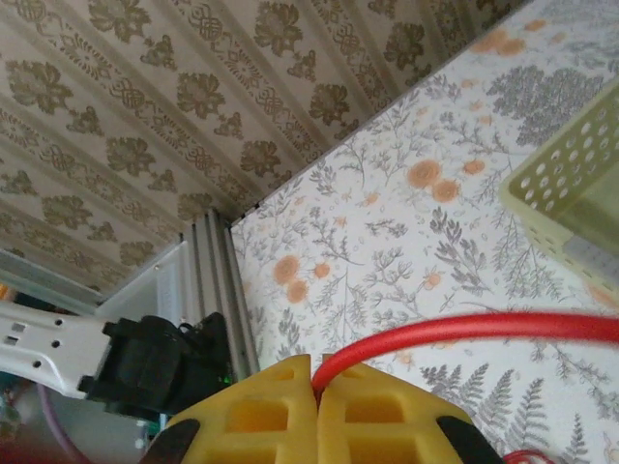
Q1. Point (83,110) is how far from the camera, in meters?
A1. 0.495 m.

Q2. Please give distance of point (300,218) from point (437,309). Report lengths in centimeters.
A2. 23.2 cm.

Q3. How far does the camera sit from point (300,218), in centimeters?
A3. 51.2 cm.

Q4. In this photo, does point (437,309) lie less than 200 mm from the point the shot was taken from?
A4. No.

